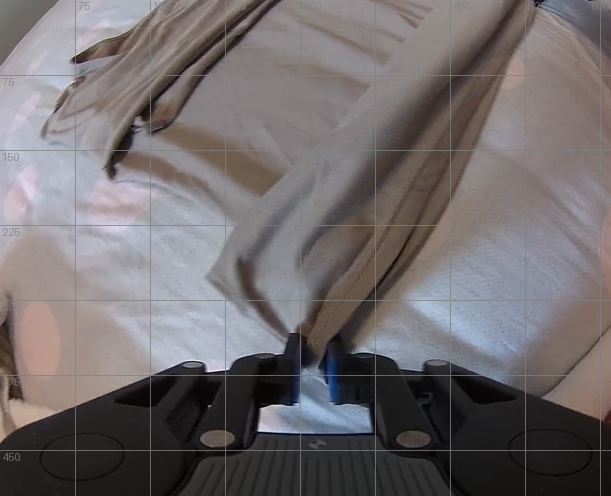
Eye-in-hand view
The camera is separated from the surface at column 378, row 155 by sixteen centimetres.
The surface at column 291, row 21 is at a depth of twenty-three centimetres.
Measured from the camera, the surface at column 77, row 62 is twenty-six centimetres away.
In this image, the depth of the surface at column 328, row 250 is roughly sixteen centimetres.
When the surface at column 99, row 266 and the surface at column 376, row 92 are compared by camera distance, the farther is the surface at column 99, row 266.
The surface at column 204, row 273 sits eighteen centimetres from the camera.
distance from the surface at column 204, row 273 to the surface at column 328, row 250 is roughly seven centimetres
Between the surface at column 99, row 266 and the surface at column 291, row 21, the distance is twenty-four centimetres.
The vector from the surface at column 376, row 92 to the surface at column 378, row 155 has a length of five centimetres.
